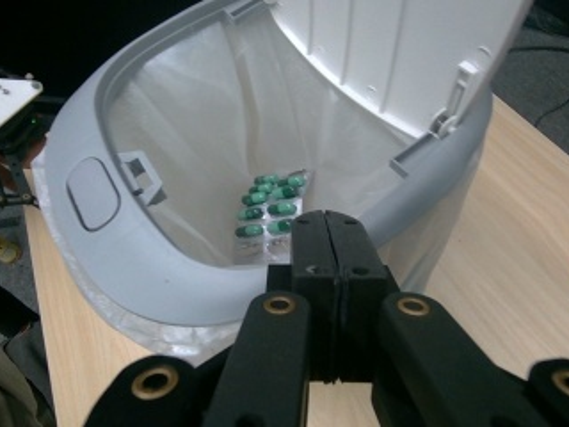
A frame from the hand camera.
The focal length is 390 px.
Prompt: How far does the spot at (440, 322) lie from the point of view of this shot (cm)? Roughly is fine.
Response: 6 centimetres

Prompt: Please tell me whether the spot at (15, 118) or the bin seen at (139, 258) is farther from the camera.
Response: the spot at (15, 118)

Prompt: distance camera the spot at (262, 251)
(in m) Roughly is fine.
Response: 0.27 metres

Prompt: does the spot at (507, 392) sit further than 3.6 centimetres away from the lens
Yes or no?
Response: yes

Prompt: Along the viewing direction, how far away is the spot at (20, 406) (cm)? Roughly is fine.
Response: 45 centimetres

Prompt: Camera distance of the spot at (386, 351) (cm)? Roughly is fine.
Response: 7 centimetres

